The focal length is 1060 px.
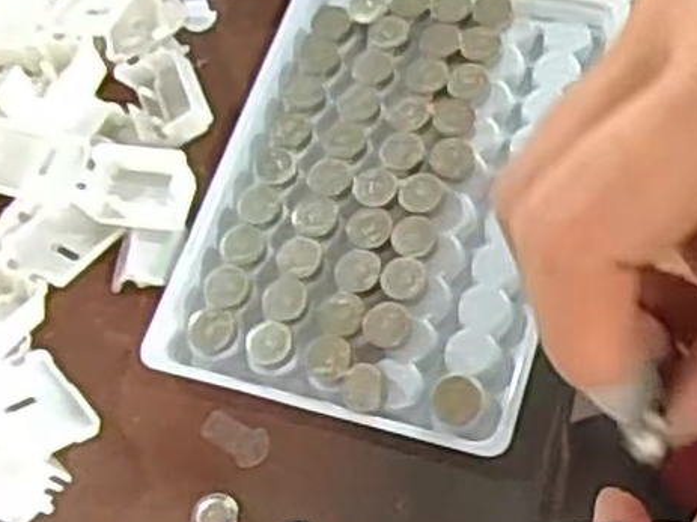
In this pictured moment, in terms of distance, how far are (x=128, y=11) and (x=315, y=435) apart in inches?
5.30

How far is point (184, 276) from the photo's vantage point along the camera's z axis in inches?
11.01

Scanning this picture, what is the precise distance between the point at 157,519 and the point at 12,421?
0.137 feet

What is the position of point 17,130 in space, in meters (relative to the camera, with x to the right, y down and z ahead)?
(-0.086, -0.034, 0.288)

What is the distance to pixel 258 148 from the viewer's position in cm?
29.4

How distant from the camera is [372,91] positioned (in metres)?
0.284

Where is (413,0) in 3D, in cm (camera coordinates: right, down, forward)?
(1.8, -7.2, 29.2)

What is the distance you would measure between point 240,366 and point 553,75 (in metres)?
0.111

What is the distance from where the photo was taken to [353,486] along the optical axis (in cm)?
25.1

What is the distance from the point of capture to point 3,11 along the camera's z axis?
30.1 cm

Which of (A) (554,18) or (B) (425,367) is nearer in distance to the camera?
(B) (425,367)

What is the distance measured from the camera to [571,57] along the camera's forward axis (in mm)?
278

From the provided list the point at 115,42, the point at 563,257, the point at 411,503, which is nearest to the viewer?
the point at 563,257

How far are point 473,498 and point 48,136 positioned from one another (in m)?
0.145

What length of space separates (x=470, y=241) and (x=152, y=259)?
82mm

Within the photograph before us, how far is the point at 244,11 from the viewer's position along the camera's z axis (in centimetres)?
31.7

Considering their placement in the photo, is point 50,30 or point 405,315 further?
point 50,30

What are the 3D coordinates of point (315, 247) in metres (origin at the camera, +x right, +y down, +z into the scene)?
(-0.008, -0.003, 0.268)

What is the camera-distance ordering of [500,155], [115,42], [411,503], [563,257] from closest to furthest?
1. [563,257]
2. [411,503]
3. [500,155]
4. [115,42]

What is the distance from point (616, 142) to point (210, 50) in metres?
0.179

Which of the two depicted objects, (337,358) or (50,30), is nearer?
(337,358)

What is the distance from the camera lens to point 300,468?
256mm

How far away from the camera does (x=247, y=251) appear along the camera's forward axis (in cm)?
27.3
